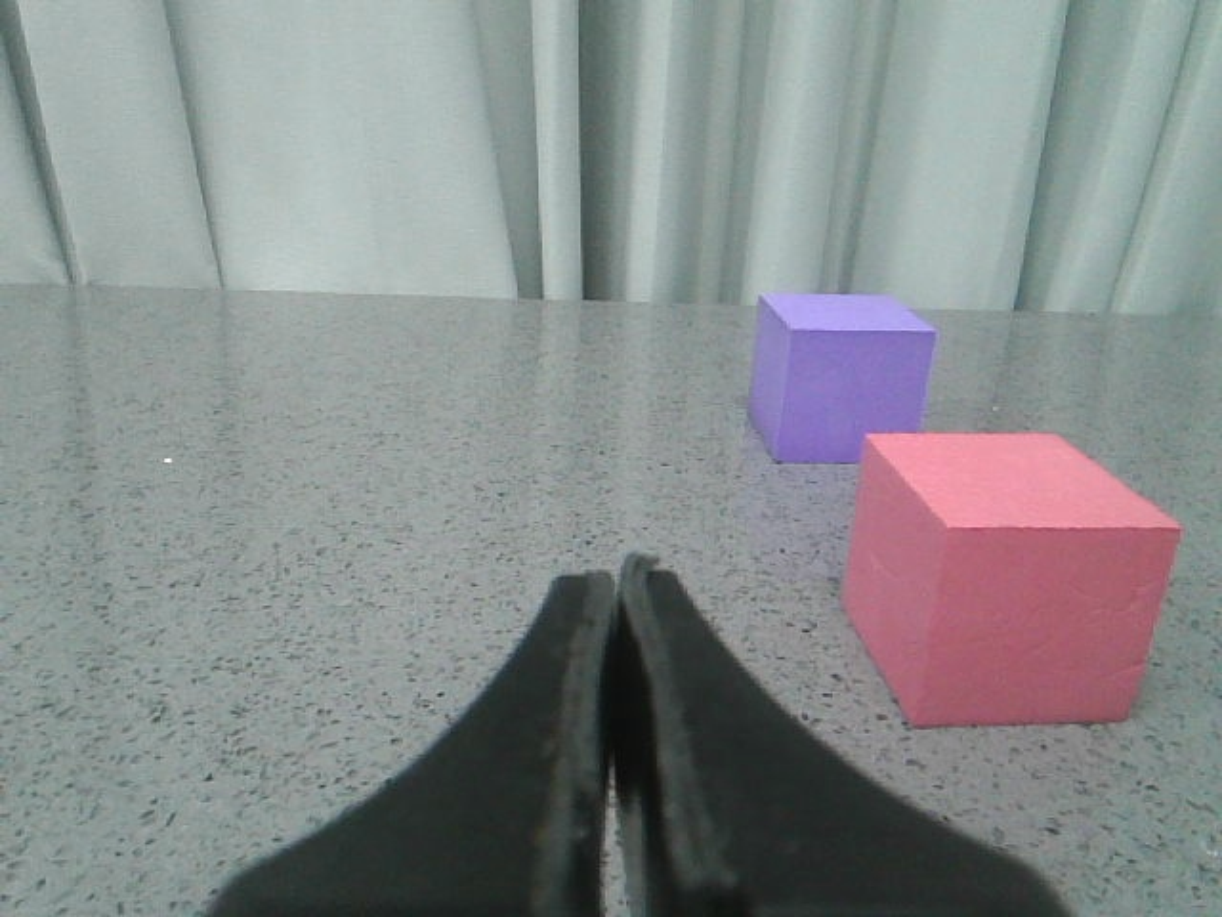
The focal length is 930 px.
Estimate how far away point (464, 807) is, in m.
0.066
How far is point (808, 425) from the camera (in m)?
0.397
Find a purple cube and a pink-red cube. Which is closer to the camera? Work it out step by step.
Purple cube: at (842, 362), depth: about 38.6 cm
Pink-red cube: at (1012, 568), depth: about 23.0 cm
Depths: 23.0 < 38.6
Closer: pink-red cube
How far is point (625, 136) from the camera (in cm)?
64.3
